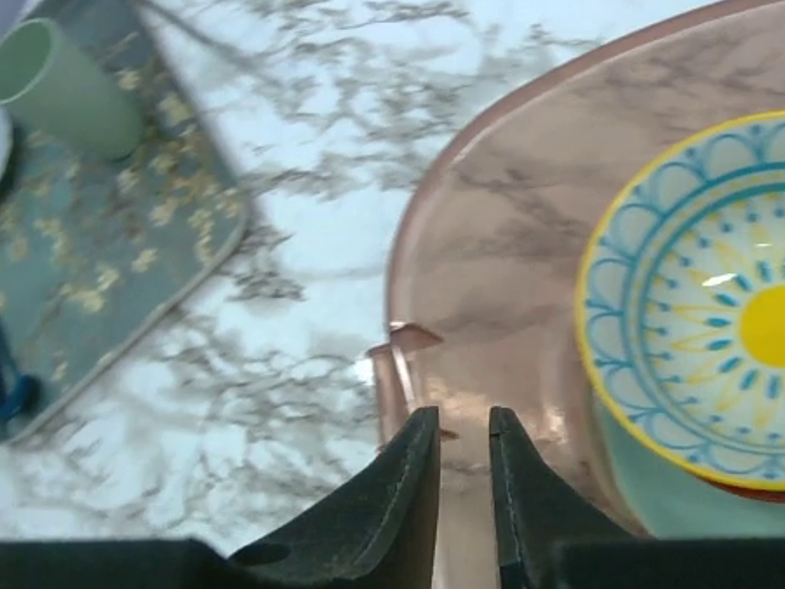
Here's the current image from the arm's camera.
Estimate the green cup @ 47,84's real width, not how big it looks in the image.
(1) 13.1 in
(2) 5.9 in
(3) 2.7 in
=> 3
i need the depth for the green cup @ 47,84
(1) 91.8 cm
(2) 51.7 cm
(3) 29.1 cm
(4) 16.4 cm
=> 2
